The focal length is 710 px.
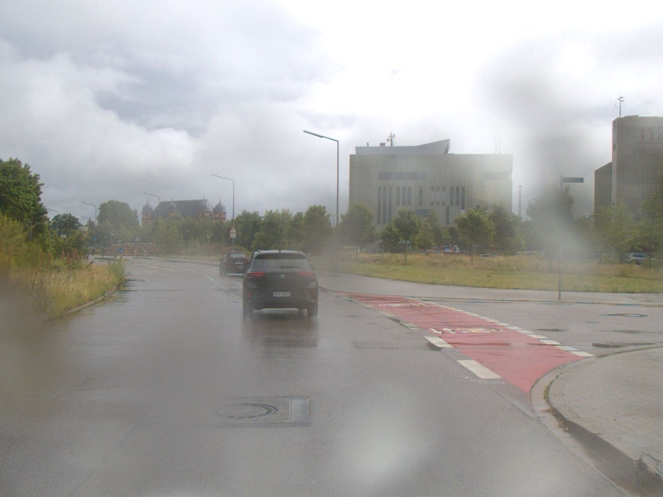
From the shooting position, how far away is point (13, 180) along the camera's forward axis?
77.2m

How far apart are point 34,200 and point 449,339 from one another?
7386 centimetres

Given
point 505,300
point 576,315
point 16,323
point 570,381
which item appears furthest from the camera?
point 505,300

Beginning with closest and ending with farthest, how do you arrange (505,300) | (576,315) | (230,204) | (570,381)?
(570,381) < (576,315) < (505,300) < (230,204)

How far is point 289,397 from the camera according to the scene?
24.7 ft

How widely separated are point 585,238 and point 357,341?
2590 inches

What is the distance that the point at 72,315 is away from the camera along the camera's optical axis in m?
19.2

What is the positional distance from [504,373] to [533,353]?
2095mm

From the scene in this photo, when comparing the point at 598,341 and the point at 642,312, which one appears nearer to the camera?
the point at 598,341

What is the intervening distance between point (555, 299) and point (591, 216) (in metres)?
56.9

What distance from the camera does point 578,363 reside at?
9905mm

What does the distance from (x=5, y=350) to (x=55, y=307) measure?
147 inches

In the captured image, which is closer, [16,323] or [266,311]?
[16,323]

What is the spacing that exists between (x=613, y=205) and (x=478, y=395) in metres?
64.2

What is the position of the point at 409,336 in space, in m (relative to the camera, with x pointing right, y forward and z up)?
(1.41, 12.92, -1.51)

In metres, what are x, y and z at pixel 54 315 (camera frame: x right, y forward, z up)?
(-6.59, 16.94, -1.52)

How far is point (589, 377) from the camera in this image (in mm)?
8349

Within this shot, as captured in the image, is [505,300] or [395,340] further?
[505,300]

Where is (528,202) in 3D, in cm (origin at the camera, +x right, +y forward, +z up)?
(1355, 4925, 299)

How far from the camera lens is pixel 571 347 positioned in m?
11.5

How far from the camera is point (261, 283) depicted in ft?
51.9

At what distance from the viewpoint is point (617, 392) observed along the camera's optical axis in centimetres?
742

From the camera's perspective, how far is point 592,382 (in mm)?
8116
